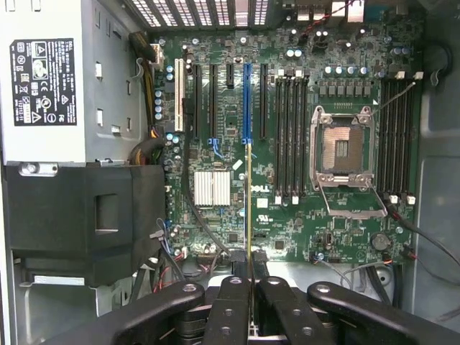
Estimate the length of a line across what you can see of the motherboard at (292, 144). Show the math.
Actual size ≈ 29.5 cm
Edge pixels: (286, 21), (299, 260)
Size in pixels = √((299 - 286)² + (260 - 21)²) = 239 px
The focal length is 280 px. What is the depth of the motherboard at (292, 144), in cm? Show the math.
Distance = focal length · actual size / size in pixels = 280 · 29.5 / 239 = 34.6 cm
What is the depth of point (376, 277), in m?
0.364
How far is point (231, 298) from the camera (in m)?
0.095
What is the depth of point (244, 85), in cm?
33.9
